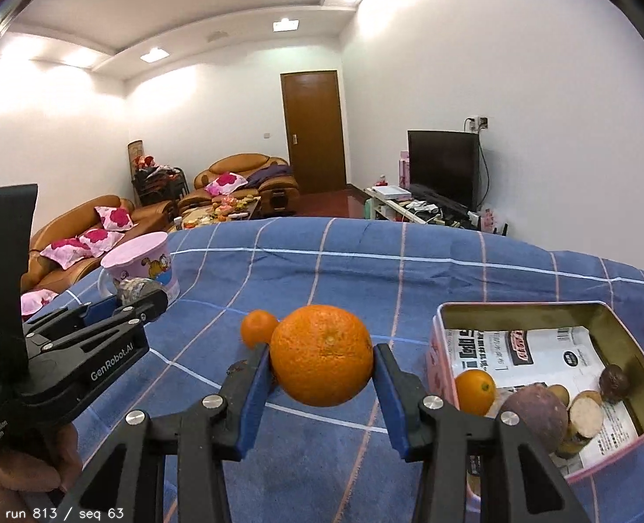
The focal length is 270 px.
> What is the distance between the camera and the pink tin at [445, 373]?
About 0.140 m
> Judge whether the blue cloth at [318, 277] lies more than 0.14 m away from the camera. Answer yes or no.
Yes
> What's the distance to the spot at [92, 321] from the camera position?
About 0.139 m
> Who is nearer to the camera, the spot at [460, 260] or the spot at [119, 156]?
The spot at [460, 260]
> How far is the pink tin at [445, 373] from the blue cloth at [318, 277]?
About 0.181 m
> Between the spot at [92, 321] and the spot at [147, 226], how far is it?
About 2.896 m
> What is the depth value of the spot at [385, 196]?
About 2.006 m
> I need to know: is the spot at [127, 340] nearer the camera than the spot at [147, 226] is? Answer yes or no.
Yes
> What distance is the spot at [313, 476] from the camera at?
About 0.120 m
